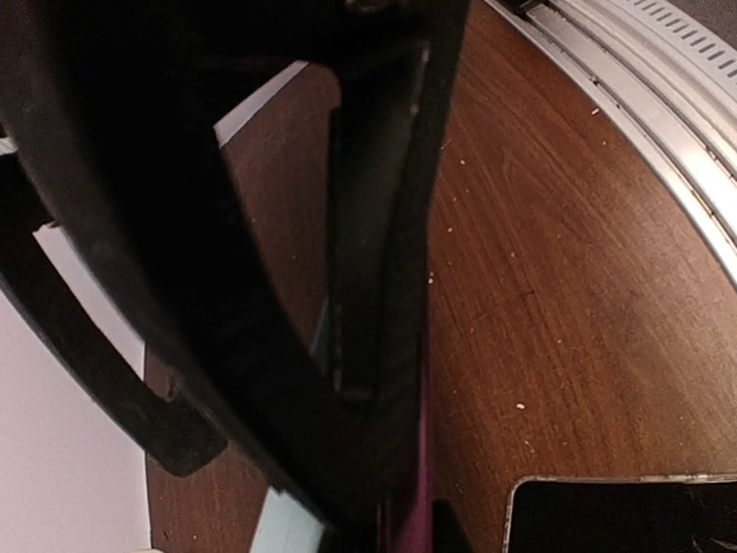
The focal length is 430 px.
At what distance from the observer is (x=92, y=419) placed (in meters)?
0.542

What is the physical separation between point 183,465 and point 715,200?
30.4 centimetres

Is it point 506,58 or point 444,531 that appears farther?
point 506,58

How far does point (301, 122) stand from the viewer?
1.843 feet

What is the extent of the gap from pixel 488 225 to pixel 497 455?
167mm

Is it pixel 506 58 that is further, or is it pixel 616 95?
pixel 506 58

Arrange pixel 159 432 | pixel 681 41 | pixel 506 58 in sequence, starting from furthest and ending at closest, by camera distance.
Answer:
1. pixel 506 58
2. pixel 681 41
3. pixel 159 432

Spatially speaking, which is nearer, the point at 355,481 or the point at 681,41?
the point at 355,481

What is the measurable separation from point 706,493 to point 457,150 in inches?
12.64

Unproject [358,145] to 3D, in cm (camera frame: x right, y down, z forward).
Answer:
(-0.1, -1.8, 5.8)

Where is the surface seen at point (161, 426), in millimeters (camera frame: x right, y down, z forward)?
(-45, 32, 82)

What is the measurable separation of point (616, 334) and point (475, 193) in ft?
0.525

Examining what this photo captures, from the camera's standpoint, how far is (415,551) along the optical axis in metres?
0.062

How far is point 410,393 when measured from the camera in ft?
0.203

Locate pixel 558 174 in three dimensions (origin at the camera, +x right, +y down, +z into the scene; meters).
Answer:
(0.140, -0.077, 0.292)

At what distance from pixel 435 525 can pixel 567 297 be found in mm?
223

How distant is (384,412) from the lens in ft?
0.198

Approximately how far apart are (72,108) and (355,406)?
51 millimetres

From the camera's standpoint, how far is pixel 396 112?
0.054 metres

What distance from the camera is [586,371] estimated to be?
234 millimetres

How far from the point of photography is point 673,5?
10.30 inches

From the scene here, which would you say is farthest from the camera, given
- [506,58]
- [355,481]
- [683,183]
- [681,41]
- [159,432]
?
[506,58]

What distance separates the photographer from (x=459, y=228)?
333 mm
